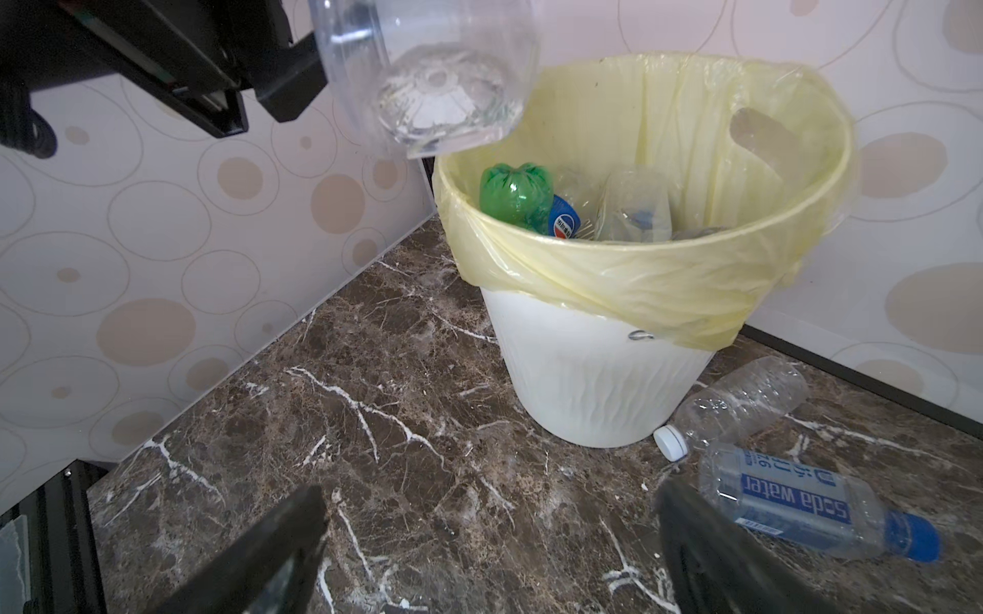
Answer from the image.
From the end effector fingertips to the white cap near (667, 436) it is 33.7 centimetres.
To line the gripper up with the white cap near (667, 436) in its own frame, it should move 18.9 centimetres to the right and 19.3 centimetres down.
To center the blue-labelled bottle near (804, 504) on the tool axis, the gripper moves 26.5 centimetres to the right and 18.3 centimetres down.
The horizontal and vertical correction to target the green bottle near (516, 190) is 2.4 centimetres to the right and 3.9 centimetres up.
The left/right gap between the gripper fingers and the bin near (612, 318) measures 7.3 centimetres to the right.
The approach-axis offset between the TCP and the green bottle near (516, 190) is 22.4 centimetres.
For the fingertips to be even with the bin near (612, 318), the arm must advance 11.2 centimetres.
